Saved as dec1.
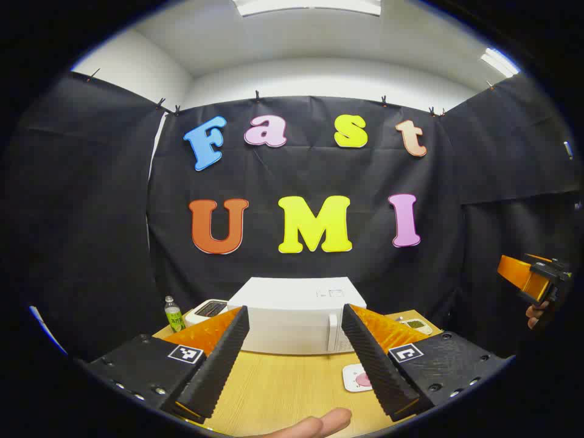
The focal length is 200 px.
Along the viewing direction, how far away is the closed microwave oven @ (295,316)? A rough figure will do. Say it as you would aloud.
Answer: four hundred fifty-four millimetres
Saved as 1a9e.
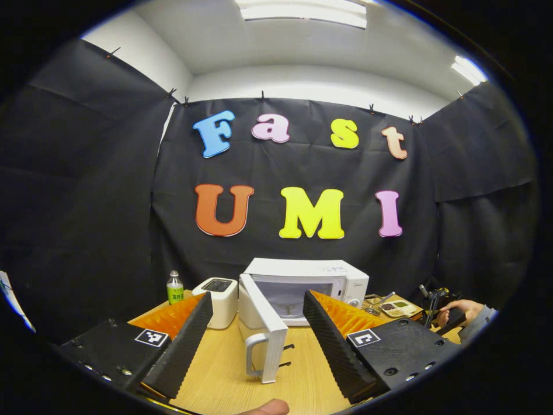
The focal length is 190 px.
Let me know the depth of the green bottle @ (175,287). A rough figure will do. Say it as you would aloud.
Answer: four hundred eighty-nine millimetres
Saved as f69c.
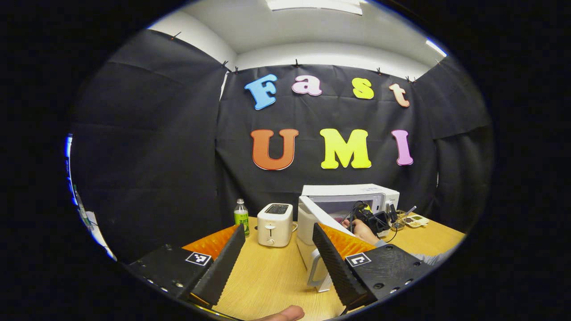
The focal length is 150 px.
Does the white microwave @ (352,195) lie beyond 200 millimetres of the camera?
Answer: yes
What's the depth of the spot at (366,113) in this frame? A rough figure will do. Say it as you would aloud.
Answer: eight hundred sixteen millimetres
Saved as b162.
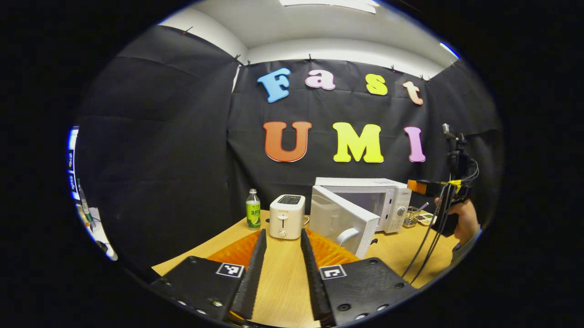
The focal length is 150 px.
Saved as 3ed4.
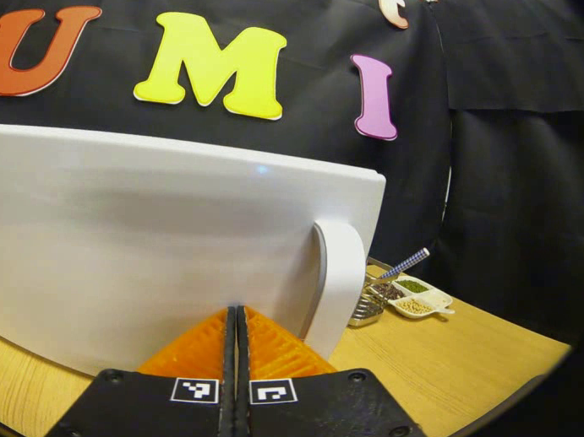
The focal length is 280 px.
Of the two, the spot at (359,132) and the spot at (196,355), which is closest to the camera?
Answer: the spot at (196,355)
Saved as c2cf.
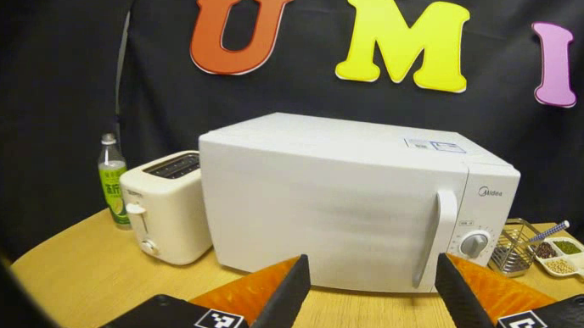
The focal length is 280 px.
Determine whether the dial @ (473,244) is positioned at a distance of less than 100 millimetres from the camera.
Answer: no
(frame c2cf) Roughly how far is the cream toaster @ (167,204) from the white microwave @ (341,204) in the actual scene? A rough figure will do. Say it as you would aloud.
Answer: two hundred forty-two millimetres
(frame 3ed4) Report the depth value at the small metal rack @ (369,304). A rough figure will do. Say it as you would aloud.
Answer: three hundred ninety-one millimetres
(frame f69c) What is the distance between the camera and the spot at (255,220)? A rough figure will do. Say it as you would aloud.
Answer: seven hundred twenty millimetres
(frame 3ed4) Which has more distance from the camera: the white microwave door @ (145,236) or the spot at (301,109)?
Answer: the spot at (301,109)
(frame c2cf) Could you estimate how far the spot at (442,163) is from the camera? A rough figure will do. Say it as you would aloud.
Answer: two hundred fifty-nine millimetres
